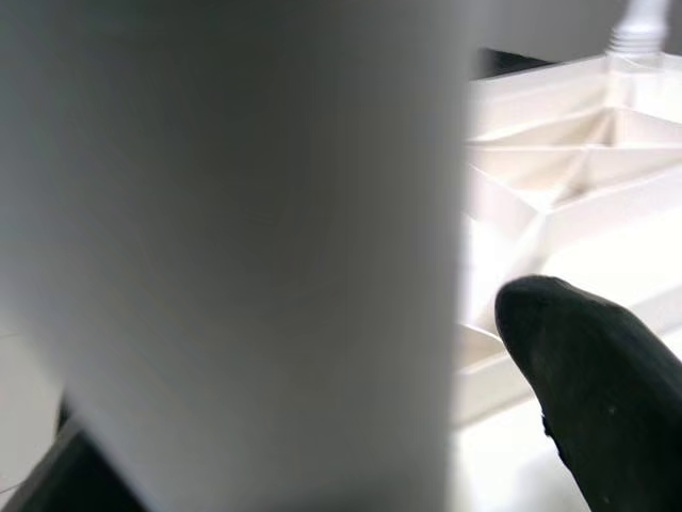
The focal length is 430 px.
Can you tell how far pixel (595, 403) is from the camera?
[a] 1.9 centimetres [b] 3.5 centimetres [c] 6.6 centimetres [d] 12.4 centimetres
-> [c]
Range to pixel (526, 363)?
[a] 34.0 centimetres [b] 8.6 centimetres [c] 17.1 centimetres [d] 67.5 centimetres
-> [b]
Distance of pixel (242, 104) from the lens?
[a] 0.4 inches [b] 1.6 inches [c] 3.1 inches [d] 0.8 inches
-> [c]
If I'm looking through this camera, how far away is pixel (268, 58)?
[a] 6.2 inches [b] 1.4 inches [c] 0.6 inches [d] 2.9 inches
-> [d]
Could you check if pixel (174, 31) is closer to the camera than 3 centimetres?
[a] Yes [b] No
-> [b]
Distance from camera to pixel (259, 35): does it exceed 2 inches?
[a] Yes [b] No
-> [a]
